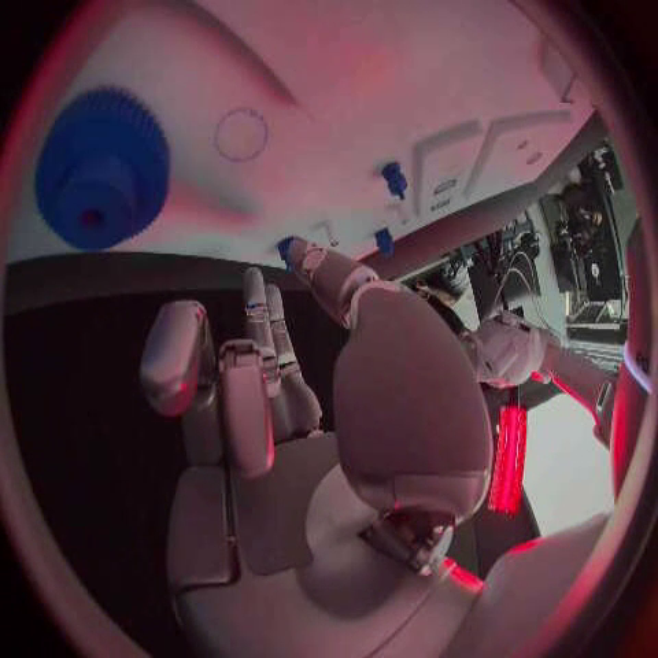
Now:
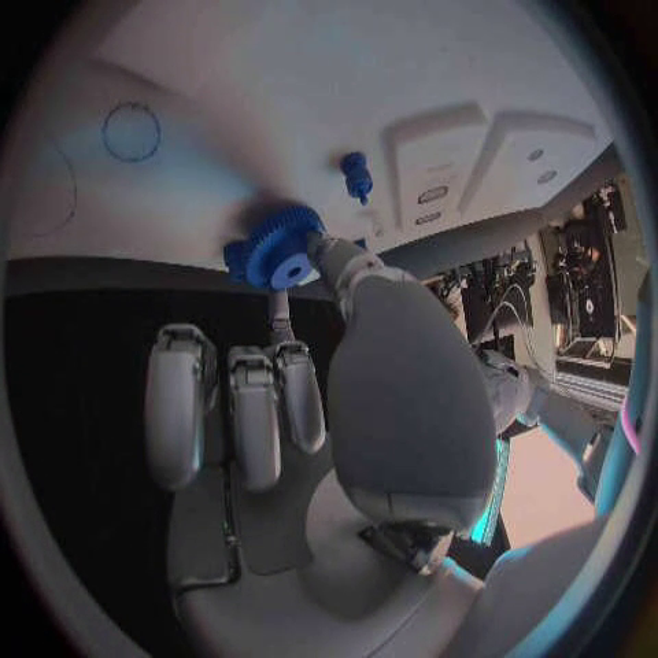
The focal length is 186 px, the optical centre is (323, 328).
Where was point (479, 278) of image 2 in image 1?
[484, 255]
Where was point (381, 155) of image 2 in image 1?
[410, 163]
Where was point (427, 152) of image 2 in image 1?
[442, 158]
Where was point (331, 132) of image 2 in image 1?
[381, 151]
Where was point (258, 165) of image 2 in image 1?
[327, 174]
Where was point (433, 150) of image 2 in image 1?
[446, 155]
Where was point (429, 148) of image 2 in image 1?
[444, 155]
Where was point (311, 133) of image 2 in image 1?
[368, 152]
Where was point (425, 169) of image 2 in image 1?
[440, 169]
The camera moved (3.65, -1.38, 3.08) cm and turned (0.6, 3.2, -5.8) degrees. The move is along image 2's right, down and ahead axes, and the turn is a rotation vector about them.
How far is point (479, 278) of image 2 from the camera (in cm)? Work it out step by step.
Same point in image 1: (484, 255)
Lens distortion: too large to triangulate
Estimated depth ~ 66.5 cm
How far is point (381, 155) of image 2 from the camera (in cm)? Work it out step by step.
Same point in image 1: (410, 163)
Lens distortion: too large to triangulate
Estimated depth ~ 8.5 cm
